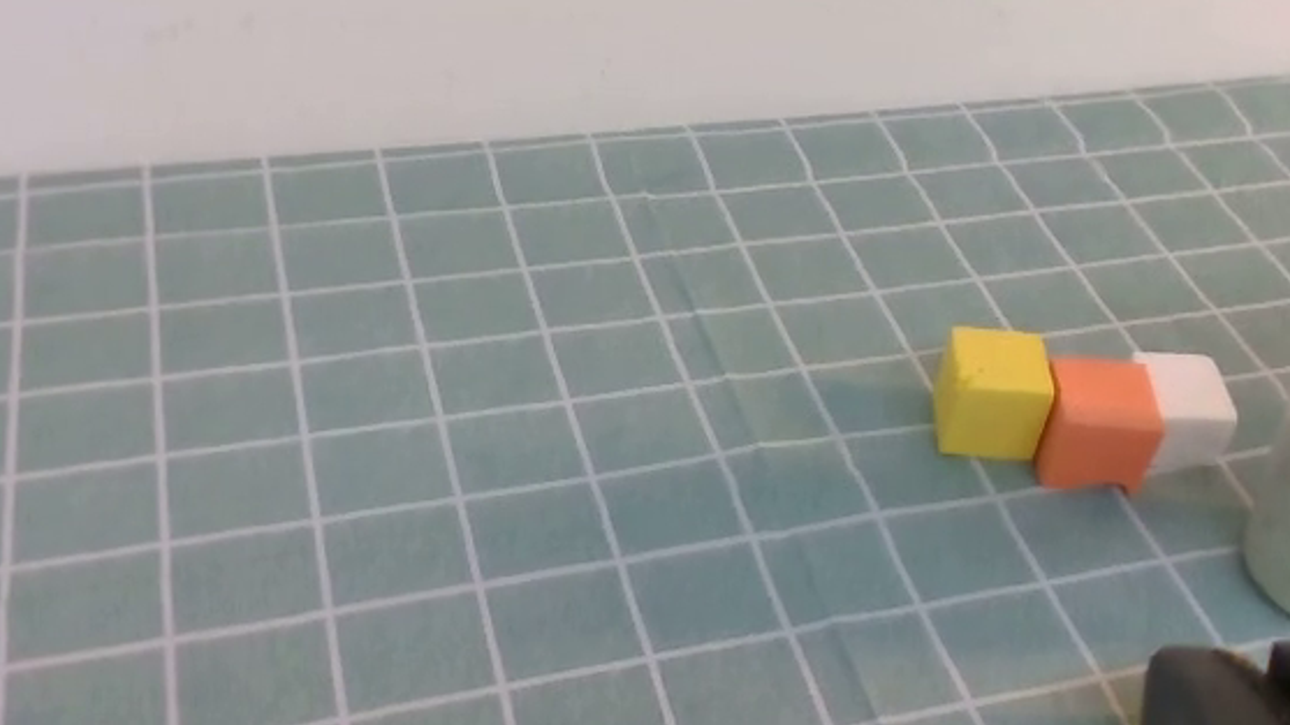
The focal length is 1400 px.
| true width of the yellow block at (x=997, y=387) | 4.3 centimetres |
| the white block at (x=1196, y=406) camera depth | 52.8 centimetres |
